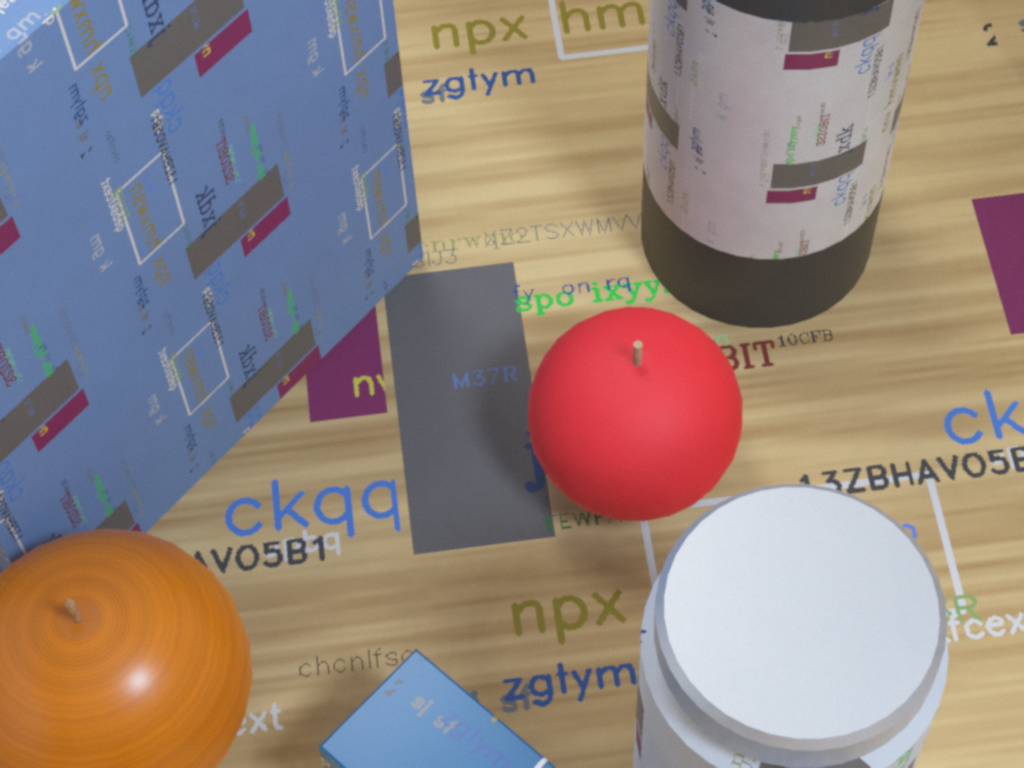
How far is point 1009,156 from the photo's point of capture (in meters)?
0.70

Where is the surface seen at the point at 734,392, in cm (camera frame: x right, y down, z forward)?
(6.5, 0.2, 60.9)

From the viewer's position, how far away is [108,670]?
0.54 meters

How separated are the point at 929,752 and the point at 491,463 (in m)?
0.16

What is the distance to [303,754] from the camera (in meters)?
0.60

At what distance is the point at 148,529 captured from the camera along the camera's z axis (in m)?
0.64

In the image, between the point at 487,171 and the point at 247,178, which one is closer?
the point at 247,178

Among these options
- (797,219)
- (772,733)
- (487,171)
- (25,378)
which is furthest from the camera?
(487,171)

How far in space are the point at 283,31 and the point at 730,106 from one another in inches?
4.95

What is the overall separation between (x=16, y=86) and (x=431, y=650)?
22.7 cm

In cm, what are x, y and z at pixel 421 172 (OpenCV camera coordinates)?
(-3.1, -7.1, 70.6)

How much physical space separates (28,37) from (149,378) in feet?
0.49

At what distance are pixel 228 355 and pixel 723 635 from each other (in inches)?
8.09

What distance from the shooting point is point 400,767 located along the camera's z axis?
55.4 cm

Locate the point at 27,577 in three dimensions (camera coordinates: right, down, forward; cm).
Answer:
(-12.9, 5.2, 55.7)

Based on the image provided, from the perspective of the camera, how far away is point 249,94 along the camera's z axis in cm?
54.5

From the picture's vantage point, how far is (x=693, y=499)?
611mm

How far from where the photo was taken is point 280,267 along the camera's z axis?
612 millimetres

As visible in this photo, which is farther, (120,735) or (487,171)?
(487,171)

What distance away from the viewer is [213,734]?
55.9cm

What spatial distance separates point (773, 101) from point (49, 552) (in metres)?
0.23

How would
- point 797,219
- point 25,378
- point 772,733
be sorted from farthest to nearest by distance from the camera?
1. point 797,219
2. point 25,378
3. point 772,733
